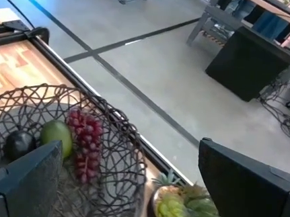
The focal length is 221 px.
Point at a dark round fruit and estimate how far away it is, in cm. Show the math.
Pixel: (19, 144)
Endpoints: (3, 151), (32, 136)
Size in the image = sqrt((32 - 3)^2 + (151 - 136)^2) = 33 px
Actual size ≈ 5.8 cm
Distance = focal length * actual size / size in the image = 221 * 5.8 / 33 = 38.8 cm
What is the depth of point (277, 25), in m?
2.102
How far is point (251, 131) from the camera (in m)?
2.154
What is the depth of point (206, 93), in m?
2.362
